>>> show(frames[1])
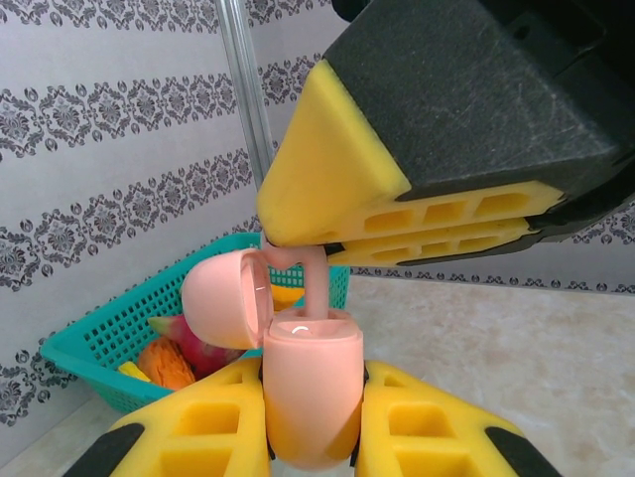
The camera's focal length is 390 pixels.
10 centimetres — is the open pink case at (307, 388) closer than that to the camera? yes
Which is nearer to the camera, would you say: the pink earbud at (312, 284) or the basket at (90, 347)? the pink earbud
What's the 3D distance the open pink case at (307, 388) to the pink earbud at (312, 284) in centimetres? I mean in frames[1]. about 2.9 centimetres
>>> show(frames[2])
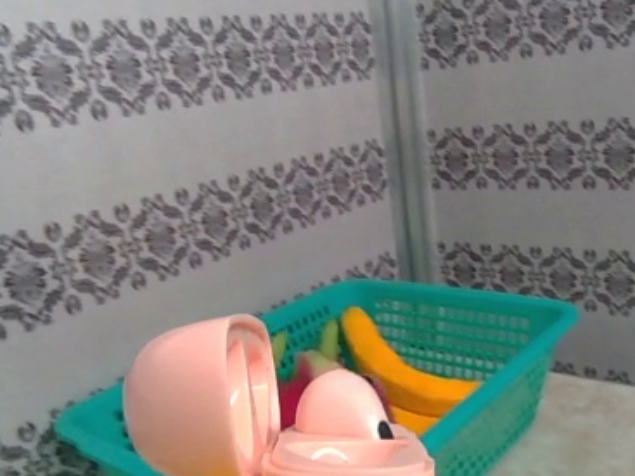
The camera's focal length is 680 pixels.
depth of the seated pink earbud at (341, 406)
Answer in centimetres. about 9.5 centimetres
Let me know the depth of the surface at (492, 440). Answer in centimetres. about 49.4 centimetres
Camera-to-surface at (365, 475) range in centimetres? about 6.7 centimetres
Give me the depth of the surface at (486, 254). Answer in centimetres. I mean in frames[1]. about 11.5 centimetres
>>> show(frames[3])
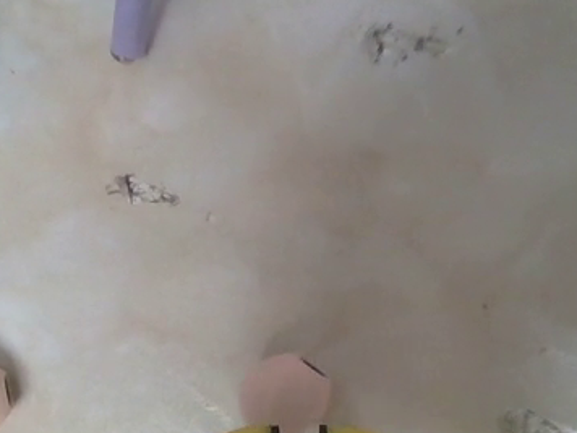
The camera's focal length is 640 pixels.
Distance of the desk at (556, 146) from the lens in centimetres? about 10.6 centimetres
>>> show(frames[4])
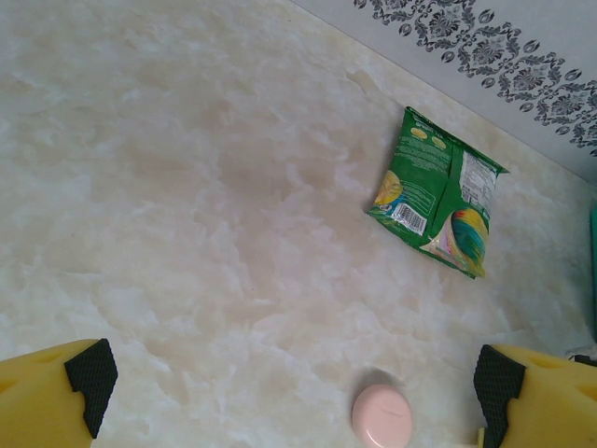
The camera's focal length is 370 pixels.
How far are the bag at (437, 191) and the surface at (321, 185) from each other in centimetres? about 11.7 centimetres
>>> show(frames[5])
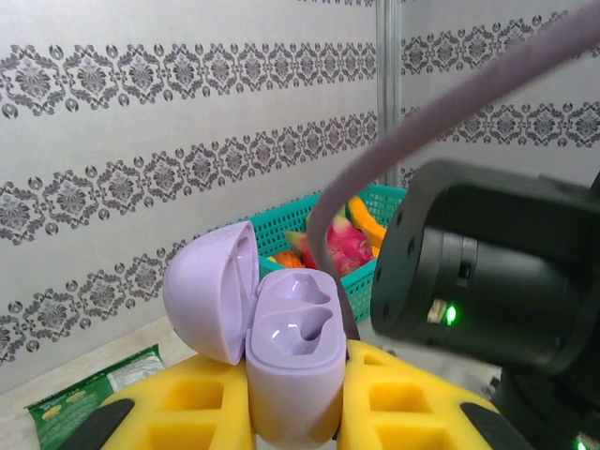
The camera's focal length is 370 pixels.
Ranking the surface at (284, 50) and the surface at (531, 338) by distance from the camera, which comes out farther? the surface at (284, 50)
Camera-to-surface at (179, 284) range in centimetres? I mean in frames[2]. about 58.6 centimetres
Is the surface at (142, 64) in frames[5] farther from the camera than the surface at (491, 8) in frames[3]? yes
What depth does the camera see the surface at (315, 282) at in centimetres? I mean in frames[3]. about 11.5 centimetres
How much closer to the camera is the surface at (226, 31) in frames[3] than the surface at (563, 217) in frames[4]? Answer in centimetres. 35.1 centimetres
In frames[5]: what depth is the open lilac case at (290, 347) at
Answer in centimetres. about 7.7 centimetres
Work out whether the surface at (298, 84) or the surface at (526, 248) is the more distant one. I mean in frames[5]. the surface at (298, 84)
